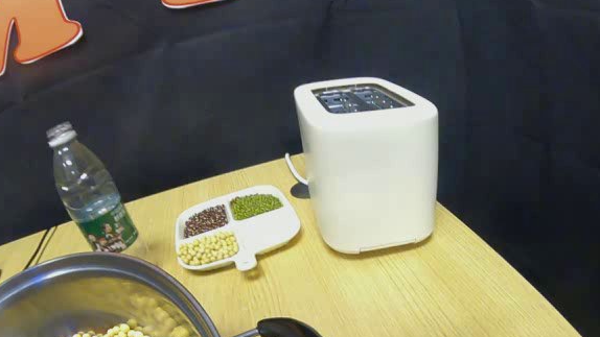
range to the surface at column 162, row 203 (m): 0.511
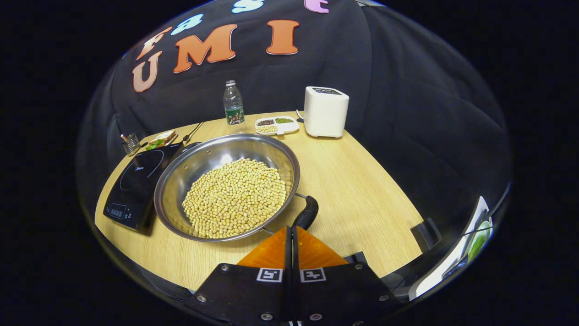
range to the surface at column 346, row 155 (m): 0.378
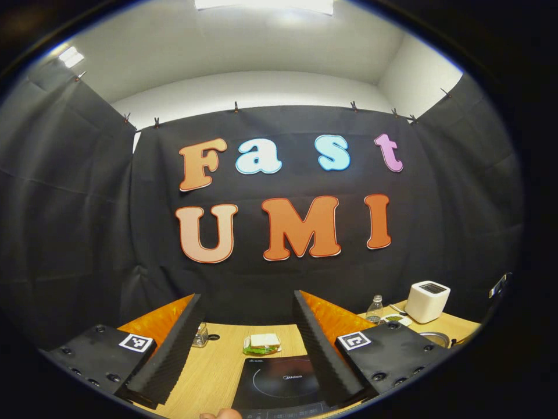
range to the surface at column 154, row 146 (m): 0.884
